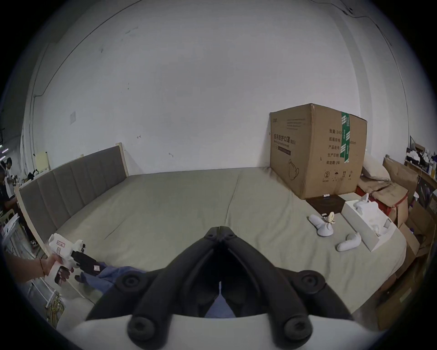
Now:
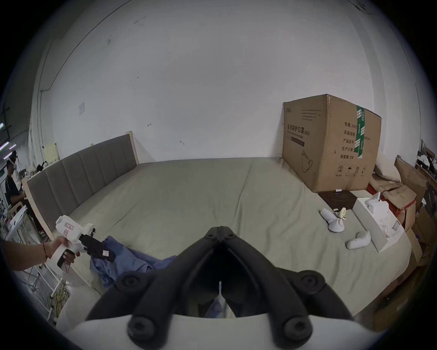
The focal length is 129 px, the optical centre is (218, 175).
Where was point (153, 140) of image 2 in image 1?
[142, 152]
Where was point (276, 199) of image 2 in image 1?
[264, 208]
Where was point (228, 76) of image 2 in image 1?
[216, 88]
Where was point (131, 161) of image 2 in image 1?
[121, 173]
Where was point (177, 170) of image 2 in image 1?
[167, 182]
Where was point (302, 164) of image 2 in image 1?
[289, 172]
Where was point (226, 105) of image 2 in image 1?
[214, 117]
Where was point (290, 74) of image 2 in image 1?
[277, 85]
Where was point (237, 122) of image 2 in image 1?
[225, 134]
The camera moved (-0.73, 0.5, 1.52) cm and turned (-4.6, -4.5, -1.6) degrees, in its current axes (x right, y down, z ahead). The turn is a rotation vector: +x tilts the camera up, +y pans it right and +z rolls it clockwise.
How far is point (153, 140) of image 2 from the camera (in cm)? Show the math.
In image 1: (142, 152)
Lens distortion: too large to triangulate
Depth ≈ 117.8 cm
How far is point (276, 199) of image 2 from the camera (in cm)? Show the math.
In image 1: (264, 208)
Lens distortion: too large to triangulate
Depth ≈ 54.5 cm
